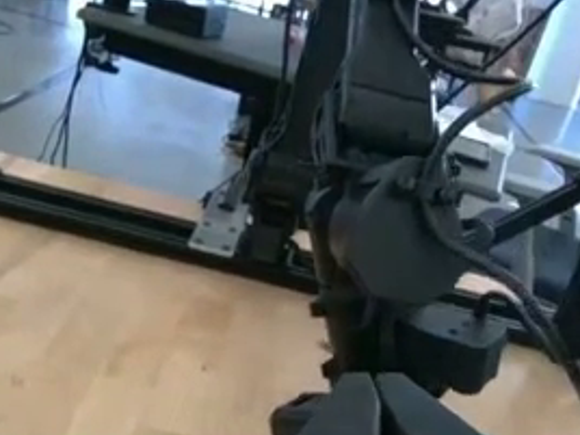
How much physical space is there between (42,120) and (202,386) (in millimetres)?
3417

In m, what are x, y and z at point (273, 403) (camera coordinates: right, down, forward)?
(-0.014, 0.158, 0.584)

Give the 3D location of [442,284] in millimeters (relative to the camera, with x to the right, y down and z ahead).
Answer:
(81, 36, 370)

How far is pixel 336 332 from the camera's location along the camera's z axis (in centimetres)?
44.5

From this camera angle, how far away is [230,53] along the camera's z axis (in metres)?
1.206

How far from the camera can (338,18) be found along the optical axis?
0.644 metres

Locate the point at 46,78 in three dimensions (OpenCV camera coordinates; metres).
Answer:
(-1.497, -0.844, 4.421)

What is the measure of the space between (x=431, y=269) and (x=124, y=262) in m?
0.453

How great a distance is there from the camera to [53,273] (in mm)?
691

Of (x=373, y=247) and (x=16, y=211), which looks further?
(x=16, y=211)

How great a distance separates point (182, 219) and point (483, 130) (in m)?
0.825

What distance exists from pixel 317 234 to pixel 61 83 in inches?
168.63

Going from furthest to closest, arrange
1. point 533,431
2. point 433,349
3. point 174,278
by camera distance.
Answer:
point 174,278 → point 533,431 → point 433,349

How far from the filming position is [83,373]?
0.562m

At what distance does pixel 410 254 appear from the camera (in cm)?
36.6

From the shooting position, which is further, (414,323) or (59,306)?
(59,306)

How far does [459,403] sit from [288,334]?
0.178 meters

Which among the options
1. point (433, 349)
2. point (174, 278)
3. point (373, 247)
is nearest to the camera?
point (373, 247)

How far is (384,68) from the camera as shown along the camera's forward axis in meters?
0.455

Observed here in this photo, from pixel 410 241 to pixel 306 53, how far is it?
36.4 cm

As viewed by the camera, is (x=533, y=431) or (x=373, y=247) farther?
(x=533, y=431)

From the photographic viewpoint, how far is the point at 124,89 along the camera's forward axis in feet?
14.788

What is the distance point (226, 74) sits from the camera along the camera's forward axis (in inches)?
47.32
